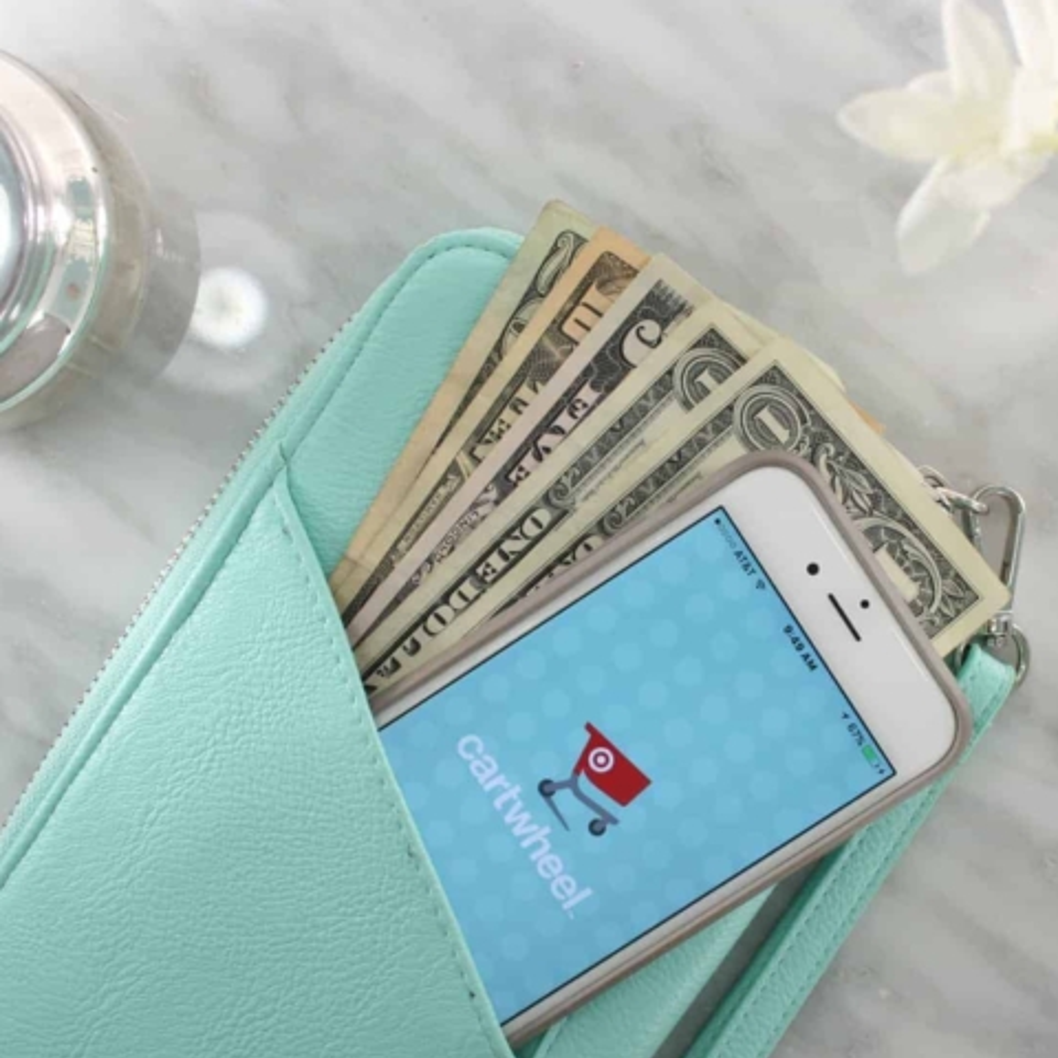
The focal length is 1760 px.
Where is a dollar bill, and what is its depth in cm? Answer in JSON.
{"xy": [699, 452], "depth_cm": 34.8}
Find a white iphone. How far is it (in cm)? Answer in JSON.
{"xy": [664, 735], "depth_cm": 33.9}
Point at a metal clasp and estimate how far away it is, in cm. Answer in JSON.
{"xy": [1010, 560], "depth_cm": 37.4}
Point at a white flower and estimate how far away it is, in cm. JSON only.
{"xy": [977, 111], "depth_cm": 24.5}
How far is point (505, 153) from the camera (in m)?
0.384
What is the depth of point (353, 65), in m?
0.381
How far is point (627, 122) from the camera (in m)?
0.383
